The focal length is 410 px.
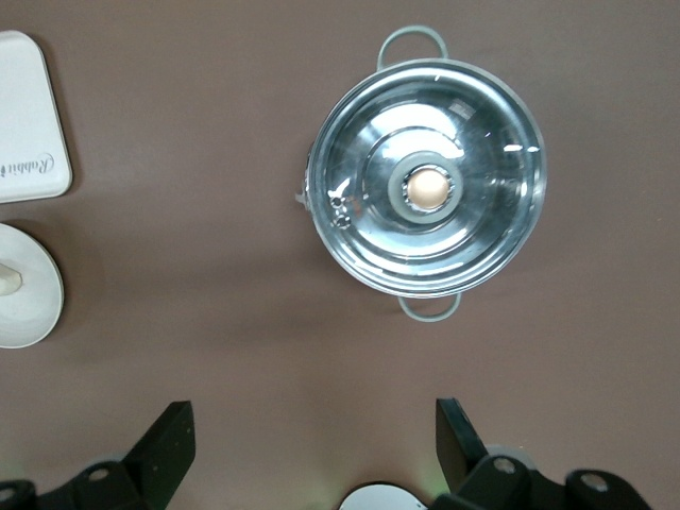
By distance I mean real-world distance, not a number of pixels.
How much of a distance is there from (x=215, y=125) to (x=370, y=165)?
8.75 inches

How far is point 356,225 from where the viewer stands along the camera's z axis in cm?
47.2

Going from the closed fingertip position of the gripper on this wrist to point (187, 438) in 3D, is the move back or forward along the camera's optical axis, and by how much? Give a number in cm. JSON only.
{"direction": "back", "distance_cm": 2.0}

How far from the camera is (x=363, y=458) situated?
0.643m

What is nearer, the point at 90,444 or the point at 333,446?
the point at 333,446

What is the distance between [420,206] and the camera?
0.374 metres

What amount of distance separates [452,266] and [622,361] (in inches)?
12.49

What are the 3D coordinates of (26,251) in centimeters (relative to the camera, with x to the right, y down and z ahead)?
(-47.4, -0.8, 61.0)

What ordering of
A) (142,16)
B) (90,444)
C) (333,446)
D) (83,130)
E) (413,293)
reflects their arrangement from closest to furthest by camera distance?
1. (413,293)
2. (142,16)
3. (83,130)
4. (333,446)
5. (90,444)

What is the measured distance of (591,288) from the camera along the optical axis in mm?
553

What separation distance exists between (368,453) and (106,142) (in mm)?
601

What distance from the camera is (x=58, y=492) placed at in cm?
10.5

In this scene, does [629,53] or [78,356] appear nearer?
[629,53]

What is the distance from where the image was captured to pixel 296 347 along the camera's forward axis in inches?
24.16

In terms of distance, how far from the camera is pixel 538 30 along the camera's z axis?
494mm

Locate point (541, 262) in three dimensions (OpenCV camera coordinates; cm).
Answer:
(26.8, 0.8, 55.3)

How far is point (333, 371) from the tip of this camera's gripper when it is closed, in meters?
0.466

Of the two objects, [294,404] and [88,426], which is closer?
[294,404]

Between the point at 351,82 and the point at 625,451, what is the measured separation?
2.152 feet

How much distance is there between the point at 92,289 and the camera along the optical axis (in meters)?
0.625

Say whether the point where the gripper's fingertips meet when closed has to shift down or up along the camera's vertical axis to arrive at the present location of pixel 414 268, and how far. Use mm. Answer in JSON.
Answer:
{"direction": "up", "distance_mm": 46}

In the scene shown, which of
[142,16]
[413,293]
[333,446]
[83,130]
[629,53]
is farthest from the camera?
[333,446]

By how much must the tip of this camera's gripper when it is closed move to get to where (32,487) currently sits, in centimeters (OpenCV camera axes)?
(-6.7, -0.2, -6.1)

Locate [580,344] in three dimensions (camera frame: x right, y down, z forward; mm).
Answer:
(333, 123, 571)

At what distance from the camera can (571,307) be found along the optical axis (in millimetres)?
562

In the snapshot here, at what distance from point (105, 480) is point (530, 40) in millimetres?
585

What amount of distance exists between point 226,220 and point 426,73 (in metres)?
0.330
